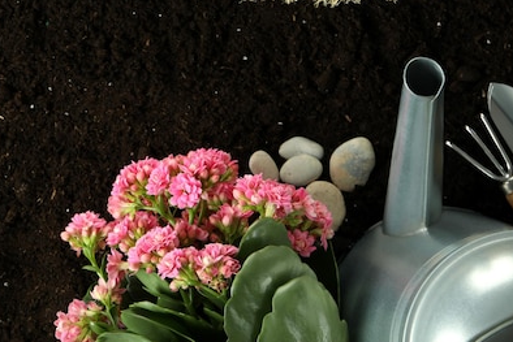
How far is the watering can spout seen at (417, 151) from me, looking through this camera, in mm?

967

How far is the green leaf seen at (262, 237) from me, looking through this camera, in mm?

935

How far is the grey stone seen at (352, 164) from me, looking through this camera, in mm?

1213

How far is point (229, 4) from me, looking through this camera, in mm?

1260

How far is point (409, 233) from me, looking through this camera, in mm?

1032

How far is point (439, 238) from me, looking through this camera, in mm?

1015

